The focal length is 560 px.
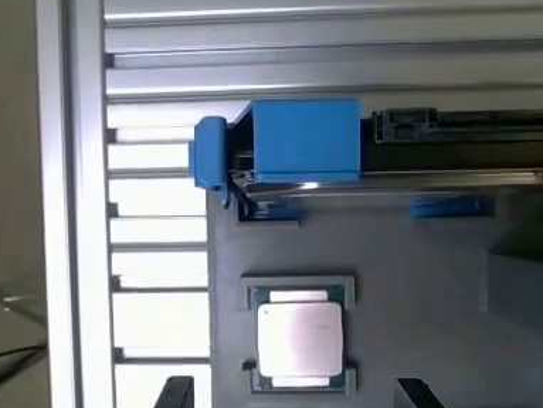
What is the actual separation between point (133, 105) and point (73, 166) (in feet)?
0.156

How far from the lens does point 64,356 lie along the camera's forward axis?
29.6cm

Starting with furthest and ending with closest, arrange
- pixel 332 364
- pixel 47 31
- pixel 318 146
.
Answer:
pixel 47 31
pixel 332 364
pixel 318 146

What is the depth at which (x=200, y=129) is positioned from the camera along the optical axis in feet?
0.433

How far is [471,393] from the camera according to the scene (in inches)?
11.29

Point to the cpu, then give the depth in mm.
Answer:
[302, 342], 276 mm

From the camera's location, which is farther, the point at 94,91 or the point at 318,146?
the point at 94,91

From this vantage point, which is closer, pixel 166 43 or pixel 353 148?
pixel 353 148

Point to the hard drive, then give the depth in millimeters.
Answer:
[434,146], 141 millimeters

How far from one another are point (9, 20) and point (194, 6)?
1.008 m

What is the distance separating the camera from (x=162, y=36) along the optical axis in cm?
30.0

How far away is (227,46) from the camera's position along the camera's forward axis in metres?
0.300

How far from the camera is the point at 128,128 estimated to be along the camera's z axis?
300 millimetres

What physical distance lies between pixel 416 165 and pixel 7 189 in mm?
1145

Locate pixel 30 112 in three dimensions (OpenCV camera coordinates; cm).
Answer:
(-49.2, -18.6, 113.0)

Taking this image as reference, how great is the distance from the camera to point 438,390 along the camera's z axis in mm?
288

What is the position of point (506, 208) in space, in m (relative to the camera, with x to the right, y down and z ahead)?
(0.120, 0.003, 0.288)

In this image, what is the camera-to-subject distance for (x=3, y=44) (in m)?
1.134

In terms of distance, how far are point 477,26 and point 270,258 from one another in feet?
0.527
